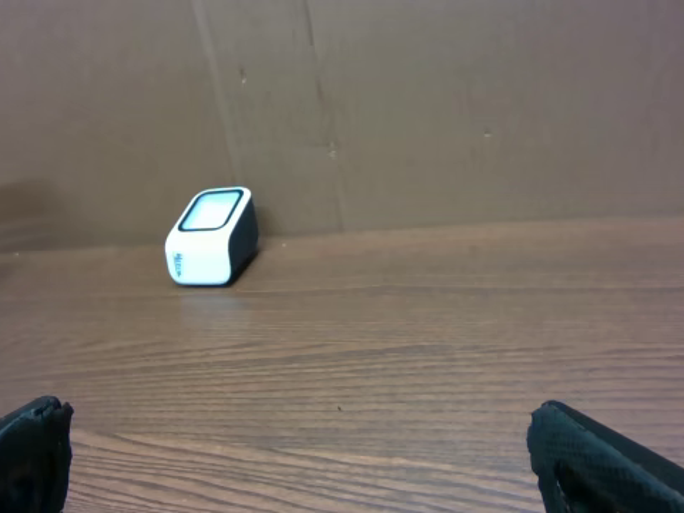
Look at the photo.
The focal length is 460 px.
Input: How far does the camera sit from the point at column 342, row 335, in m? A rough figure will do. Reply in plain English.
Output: The point at column 342, row 335 is at a depth of 0.43 m.
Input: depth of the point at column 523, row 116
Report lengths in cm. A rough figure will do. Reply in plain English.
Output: The camera is separated from the point at column 523, row 116 by 54 cm.
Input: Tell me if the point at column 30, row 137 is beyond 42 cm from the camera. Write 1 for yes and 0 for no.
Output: 1
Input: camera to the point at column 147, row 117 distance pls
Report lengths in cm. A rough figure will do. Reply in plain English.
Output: The camera sees the point at column 147, row 117 at a depth of 64 cm.
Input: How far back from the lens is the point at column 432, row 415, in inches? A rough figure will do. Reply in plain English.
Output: The point at column 432, row 415 appears at a camera distance of 13 in.
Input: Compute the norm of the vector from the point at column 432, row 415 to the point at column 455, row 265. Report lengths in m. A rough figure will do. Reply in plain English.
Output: distance from the point at column 432, row 415 to the point at column 455, row 265 is roughly 0.22 m
